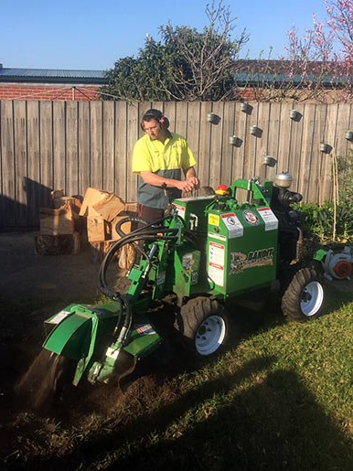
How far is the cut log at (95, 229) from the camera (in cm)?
608.2
